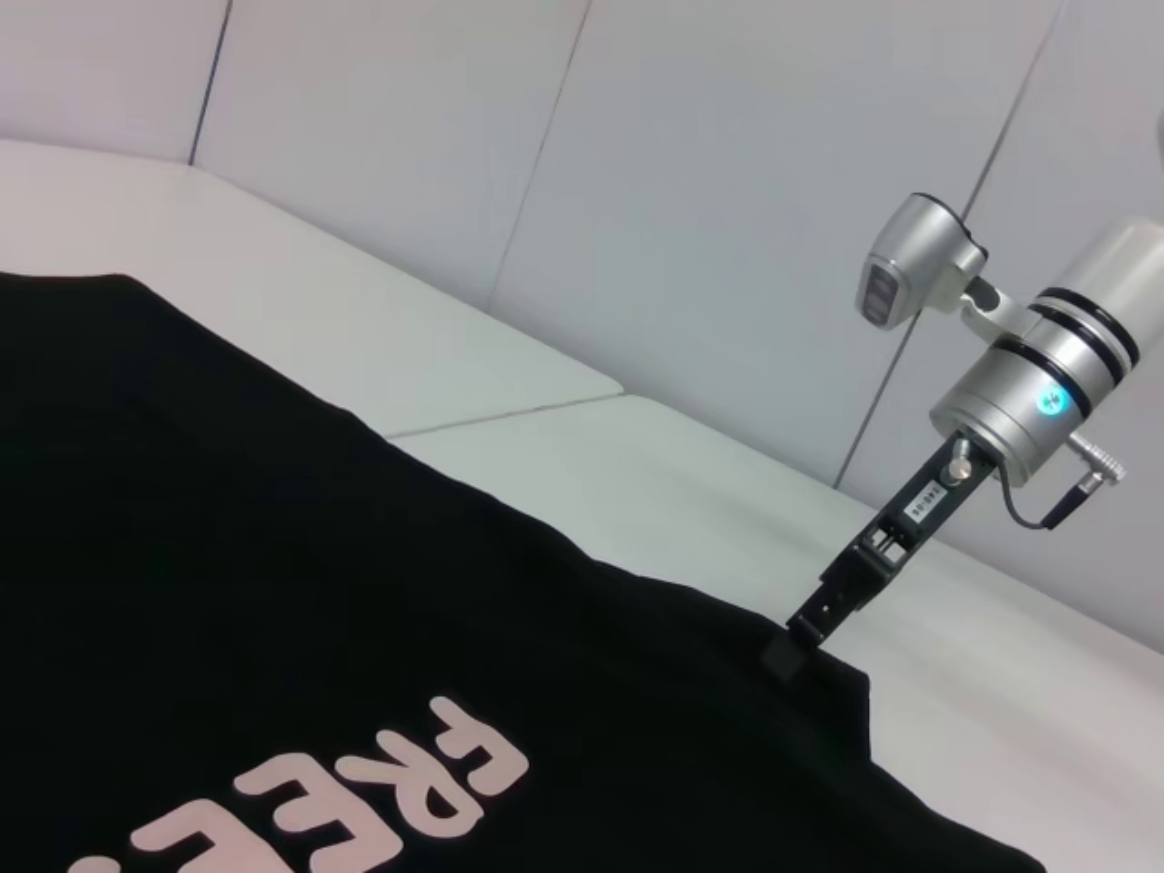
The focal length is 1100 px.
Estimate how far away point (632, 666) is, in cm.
48.7
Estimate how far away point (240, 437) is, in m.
0.57
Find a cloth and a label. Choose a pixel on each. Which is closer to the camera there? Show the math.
Cloth: pixel (293, 653), depth ≈ 41.9 cm
Label: pixel (932, 495), depth ≈ 51.6 cm
Comparison: 41.9 < 51.6
Answer: cloth
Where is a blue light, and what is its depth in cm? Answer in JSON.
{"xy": [1052, 401], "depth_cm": 50.5}
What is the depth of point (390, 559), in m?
0.51
